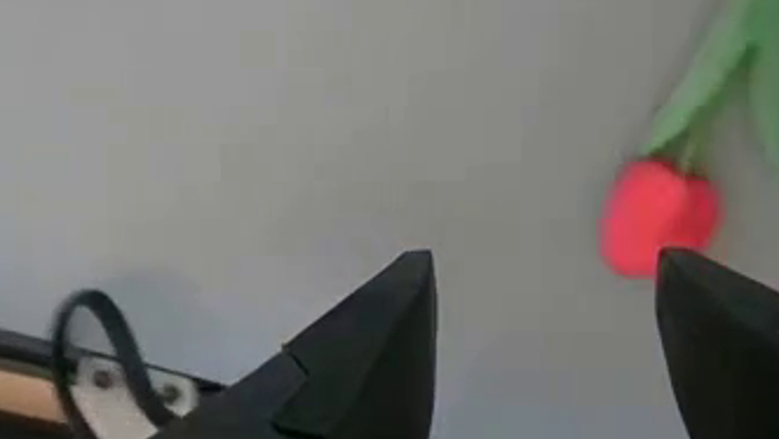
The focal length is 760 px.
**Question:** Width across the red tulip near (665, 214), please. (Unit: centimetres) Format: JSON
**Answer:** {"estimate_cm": 4.2}

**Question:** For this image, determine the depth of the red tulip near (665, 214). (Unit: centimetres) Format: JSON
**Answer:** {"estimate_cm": 27.4}

